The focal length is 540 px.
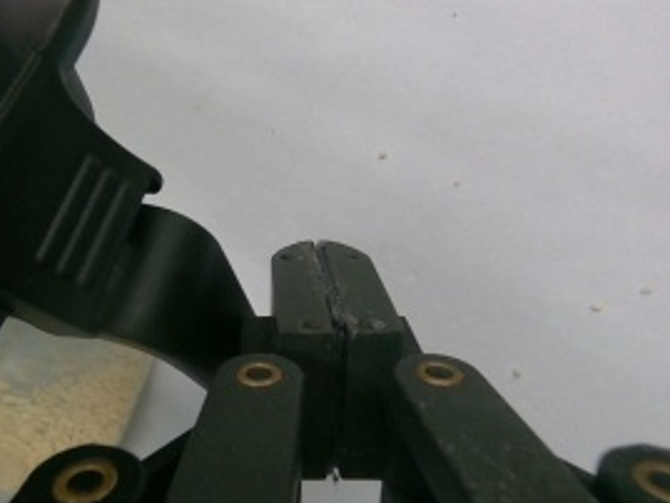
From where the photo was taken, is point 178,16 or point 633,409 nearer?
point 633,409

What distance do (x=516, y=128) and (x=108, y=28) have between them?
0.14 m

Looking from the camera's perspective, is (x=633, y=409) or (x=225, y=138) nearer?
(x=633, y=409)

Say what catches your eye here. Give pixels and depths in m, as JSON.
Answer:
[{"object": "container", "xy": [46, 399], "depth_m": 0.130}]

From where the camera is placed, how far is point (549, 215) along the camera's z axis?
0.15 m

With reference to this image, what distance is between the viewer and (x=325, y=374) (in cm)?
7.8

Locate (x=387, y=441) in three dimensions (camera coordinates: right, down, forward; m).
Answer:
(0.007, 0.027, 0.077)

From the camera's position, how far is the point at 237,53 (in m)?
0.18

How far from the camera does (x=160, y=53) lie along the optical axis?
185mm

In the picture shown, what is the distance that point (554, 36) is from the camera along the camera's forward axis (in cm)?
18.5

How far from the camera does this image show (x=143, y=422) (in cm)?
12.8

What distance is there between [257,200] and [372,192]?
1.31 inches

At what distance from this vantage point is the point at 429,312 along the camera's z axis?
0.468ft

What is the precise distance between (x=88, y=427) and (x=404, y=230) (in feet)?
0.32

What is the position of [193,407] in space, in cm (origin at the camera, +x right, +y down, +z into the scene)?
(-3.5, 3.9, 13.1)

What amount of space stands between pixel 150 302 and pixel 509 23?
0.520 feet

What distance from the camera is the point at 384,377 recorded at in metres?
0.08
